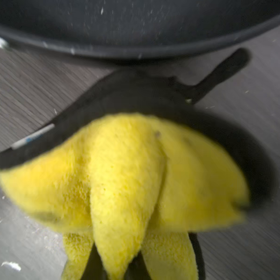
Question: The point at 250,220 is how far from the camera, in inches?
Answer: 6.2 inches.

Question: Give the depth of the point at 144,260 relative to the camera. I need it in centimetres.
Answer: 7.5 centimetres.

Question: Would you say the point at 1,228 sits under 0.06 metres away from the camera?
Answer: No.

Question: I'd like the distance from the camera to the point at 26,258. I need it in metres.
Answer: 0.120 metres.

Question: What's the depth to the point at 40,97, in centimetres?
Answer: 13.4 centimetres.

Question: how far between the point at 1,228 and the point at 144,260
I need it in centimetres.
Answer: 12.8 centimetres.

